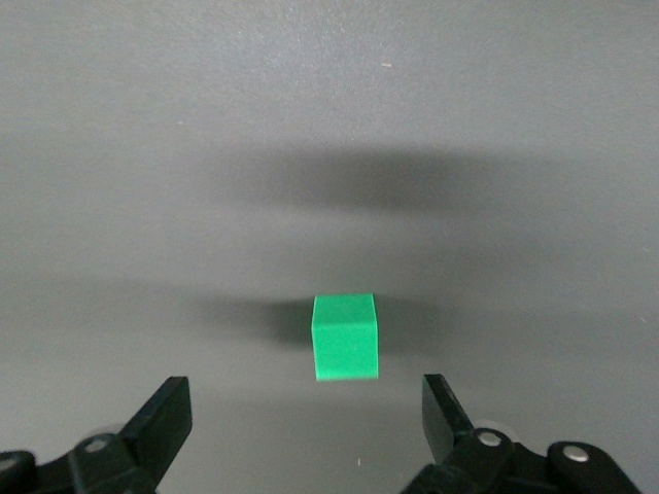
[request] how far till the fingertips are even with the green cube
(Unit: cm) Round it. Use a full sentence.
[reply] For the fingertips to be even with the green cube, the arm must advance 5cm.
[request] does the gripper need to shift left to line up with the green cube
[reply] No
